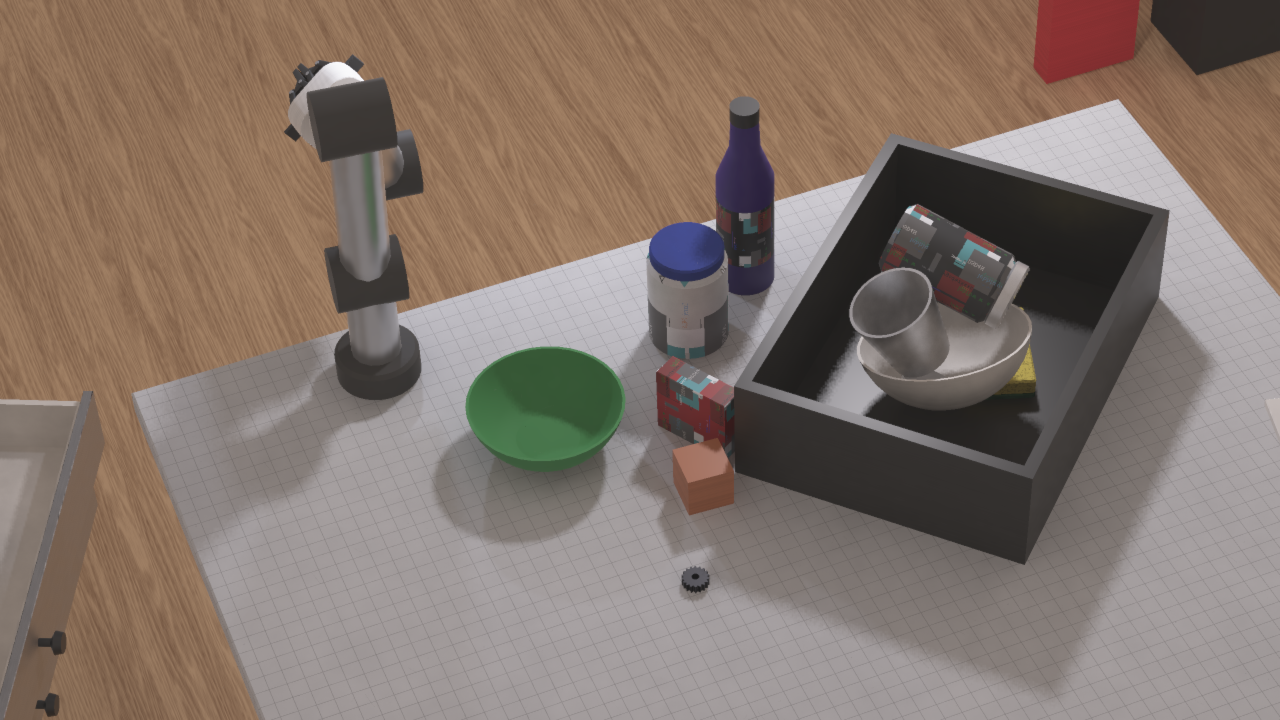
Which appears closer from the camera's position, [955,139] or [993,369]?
[993,369]

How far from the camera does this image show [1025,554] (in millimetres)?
2837

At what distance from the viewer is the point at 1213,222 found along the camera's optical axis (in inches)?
125.08

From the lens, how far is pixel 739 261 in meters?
3.09

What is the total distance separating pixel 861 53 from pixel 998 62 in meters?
0.21

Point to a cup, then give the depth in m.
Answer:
[901, 321], 2.948 m

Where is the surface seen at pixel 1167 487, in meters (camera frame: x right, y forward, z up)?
(0.511, 2.912, -0.123)

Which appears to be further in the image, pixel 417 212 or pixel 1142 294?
pixel 417 212

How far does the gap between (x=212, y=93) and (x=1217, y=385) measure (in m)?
2.09

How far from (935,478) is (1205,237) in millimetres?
523

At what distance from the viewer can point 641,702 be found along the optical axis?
2.75 m

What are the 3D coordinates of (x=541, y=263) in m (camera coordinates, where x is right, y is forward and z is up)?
(-0.142, 4.345, 0.139)

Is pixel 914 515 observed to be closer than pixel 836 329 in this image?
Yes

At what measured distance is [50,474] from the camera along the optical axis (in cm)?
358.9

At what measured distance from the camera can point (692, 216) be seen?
14.456 feet

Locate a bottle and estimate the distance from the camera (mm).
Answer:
(746, 202), 3028 mm

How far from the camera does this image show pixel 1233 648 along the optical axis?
9.083 ft

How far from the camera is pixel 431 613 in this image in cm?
282.8

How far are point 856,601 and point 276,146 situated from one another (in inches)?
77.12
